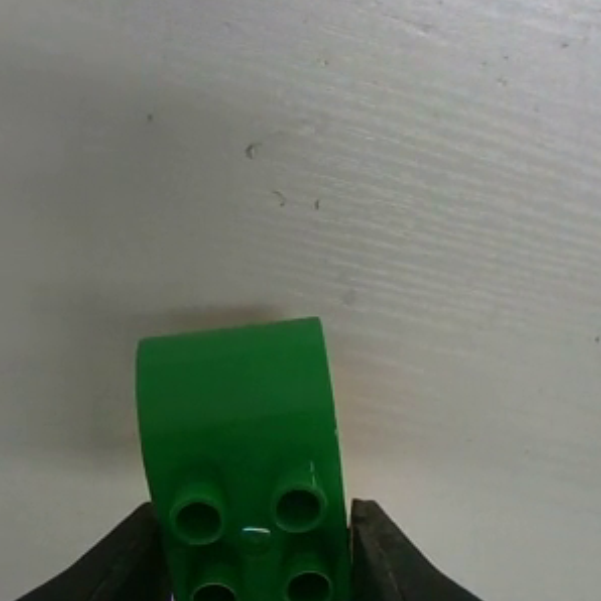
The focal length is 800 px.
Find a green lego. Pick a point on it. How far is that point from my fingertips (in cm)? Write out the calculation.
Where the fingertips would meet: at (262, 518), depth ≈ 14.9 cm
Green lego: at (238, 440), depth ≈ 12.8 cm
Ahead = object depth - fingertip depth = 12.8 - 14.9 = -2.1 cm
Right of the fingertips ≈ -0.3 cm
Down from the fingertips ≈ -1.5 cm
Distance = √(ahead² + right² + down²) = √((-2.1)² + (-0.3)² + (-1.5)²) = 2.6 cm
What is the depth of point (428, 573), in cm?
10.5
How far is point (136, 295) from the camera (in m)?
0.16
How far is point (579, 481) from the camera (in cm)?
18.2
